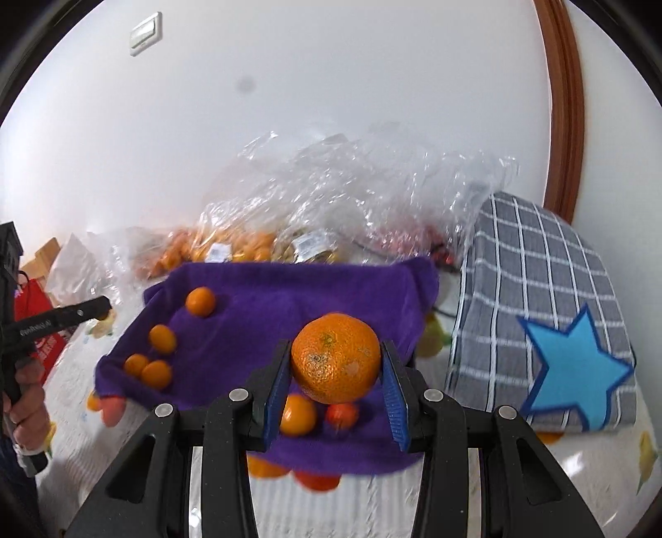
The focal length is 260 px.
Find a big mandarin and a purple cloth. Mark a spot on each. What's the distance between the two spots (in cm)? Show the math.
Big mandarin: pixel (336, 355), depth ≈ 9.8 cm
Purple cloth: pixel (265, 303), depth ≈ 30.8 cm
Offset across the image ≈ 8.8 cm
Depth offset = 30.8 - 9.8 = 21.0 cm
Total distance = sqrt(offset across the image^2 + depth offset^2) = sqrt(8.8^2 + 21.0^2) = 22.8 cm
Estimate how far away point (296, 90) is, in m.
0.330
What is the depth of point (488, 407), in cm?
15.4
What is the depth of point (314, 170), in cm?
37.2
